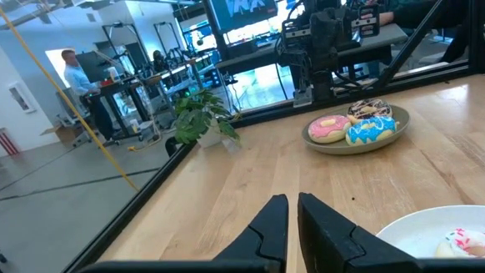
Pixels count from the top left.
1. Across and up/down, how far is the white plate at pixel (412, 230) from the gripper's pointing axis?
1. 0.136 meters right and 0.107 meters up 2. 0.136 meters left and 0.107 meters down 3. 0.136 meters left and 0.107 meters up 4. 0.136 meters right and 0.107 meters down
4.
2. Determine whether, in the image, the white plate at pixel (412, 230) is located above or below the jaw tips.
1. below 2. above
1.
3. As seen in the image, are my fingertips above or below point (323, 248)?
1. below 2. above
2.
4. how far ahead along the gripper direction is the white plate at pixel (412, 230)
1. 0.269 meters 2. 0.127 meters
2.
